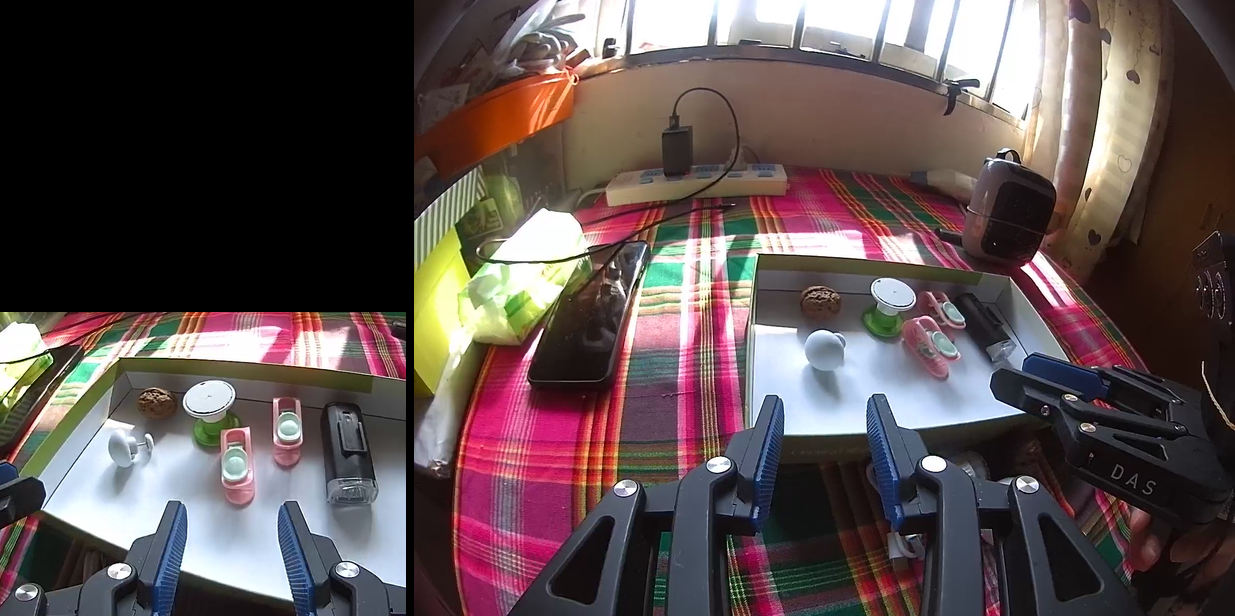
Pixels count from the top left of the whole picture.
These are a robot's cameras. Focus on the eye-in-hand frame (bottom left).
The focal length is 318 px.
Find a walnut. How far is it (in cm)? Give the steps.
Pixel: (157, 402)
Edge pixels: (157, 387), (157, 419)
Apparent span = 419 − 387 = 32 px
Physical span ≈ 2.4 cm
Depth = focal length × physical span / apparent span = 318 × 2.4 / 32 = 23.8 cm
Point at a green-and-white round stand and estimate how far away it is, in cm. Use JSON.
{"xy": [210, 407], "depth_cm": 19.5}
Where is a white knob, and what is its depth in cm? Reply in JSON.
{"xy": [125, 447], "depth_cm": 20.1}
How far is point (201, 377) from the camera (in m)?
0.241
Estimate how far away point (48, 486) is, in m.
0.198
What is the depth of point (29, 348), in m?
0.336
